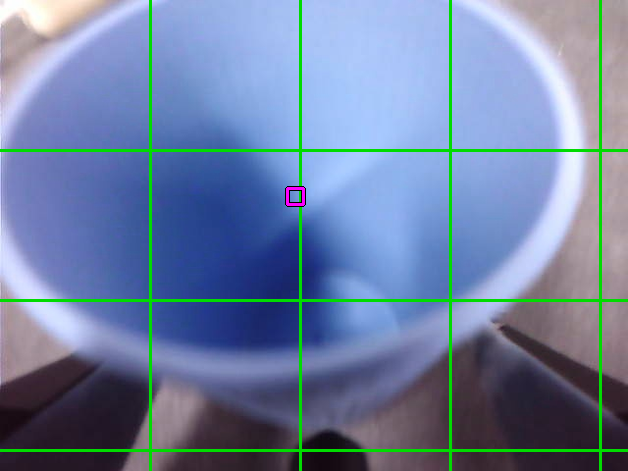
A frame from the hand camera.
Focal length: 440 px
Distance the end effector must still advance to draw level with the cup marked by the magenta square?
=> About 1.2 cm.
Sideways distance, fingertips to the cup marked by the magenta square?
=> I'd say 0.8 cm left.
